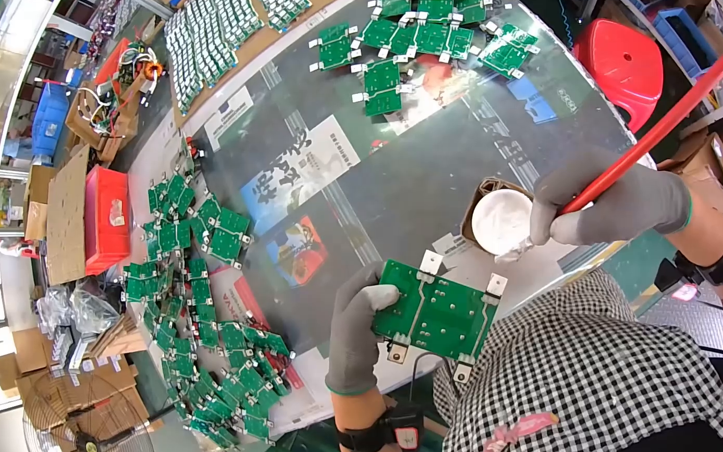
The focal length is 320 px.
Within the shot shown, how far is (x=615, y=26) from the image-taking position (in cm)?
63.5

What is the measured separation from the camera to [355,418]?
0.986ft

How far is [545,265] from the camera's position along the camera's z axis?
1.571 ft

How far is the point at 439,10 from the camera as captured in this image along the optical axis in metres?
0.528

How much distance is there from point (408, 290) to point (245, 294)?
0.522m

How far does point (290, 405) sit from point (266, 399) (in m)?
0.058

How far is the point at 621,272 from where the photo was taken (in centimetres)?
105.4

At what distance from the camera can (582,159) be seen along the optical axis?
17.4 cm

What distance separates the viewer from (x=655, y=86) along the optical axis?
2.028 ft

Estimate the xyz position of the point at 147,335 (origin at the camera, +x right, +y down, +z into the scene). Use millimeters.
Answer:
(-724, 345, 844)

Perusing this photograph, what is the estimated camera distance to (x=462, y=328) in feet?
0.931

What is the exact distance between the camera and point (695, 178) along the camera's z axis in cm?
62.9

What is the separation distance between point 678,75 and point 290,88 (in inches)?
65.60

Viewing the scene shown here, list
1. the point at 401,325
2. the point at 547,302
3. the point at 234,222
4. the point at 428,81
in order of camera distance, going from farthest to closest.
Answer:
1. the point at 234,222
2. the point at 428,81
3. the point at 547,302
4. the point at 401,325

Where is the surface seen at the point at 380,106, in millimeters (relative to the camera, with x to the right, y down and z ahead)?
(31, -221, 567)

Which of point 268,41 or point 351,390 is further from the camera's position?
point 268,41

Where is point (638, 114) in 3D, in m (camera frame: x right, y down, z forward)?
(0.884, -0.384, 0.709)

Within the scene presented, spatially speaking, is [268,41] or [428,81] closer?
[428,81]

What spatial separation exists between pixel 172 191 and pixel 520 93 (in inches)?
33.64

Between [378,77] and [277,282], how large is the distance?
1.517 ft

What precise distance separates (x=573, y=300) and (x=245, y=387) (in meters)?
0.711

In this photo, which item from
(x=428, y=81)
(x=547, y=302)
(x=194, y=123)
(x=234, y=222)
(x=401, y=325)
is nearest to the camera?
(x=401, y=325)

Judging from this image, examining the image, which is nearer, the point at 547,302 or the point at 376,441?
the point at 376,441
